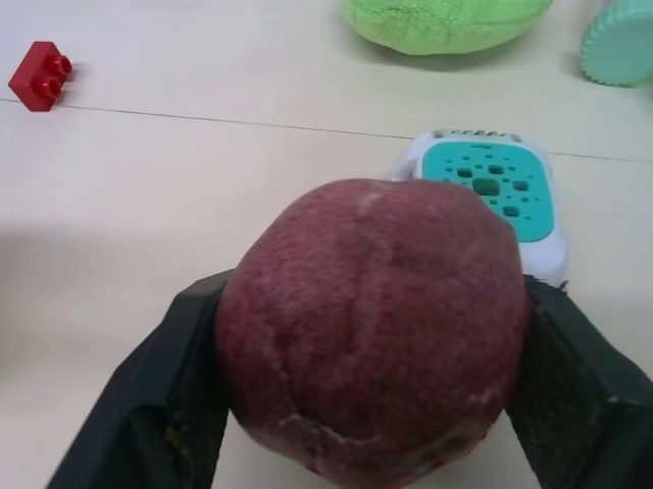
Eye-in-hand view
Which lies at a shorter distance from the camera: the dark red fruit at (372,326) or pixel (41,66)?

dark red fruit at (372,326)

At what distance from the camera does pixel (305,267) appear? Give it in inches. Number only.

2.6

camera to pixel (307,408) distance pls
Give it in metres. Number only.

0.061

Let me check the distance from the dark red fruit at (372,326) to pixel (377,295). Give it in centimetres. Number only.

0.5

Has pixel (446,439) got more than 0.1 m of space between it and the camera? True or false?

false

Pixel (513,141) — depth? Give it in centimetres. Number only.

15.4

